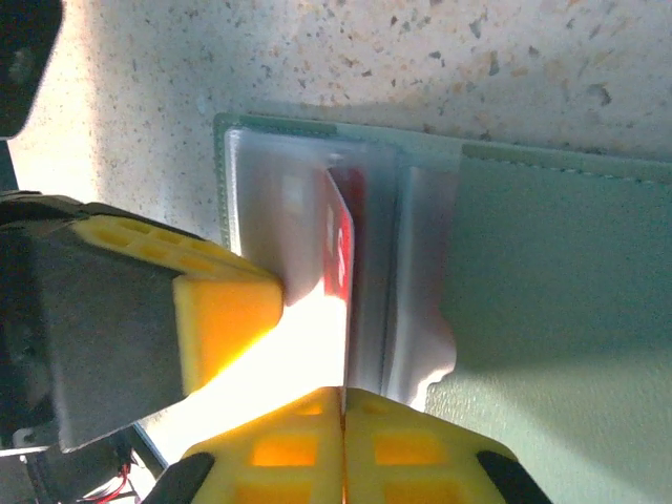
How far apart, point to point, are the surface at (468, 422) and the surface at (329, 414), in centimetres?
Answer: 5 centimetres
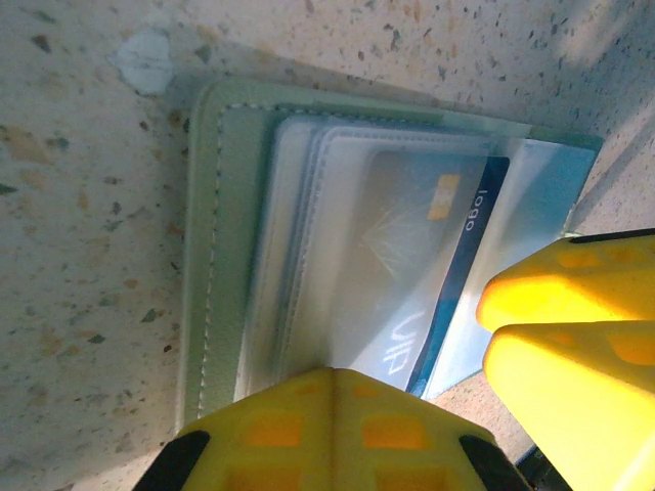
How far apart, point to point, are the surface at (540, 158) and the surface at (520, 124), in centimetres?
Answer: 2 centimetres
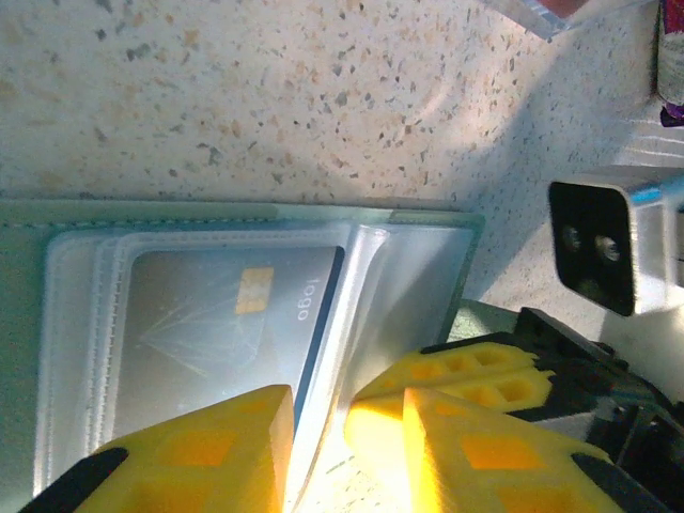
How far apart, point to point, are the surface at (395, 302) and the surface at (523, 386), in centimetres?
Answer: 5 centimetres
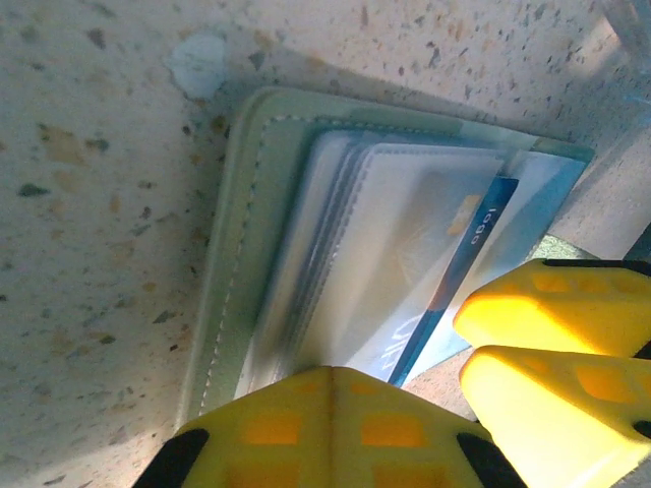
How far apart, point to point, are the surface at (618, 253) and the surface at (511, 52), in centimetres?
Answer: 50 centimetres
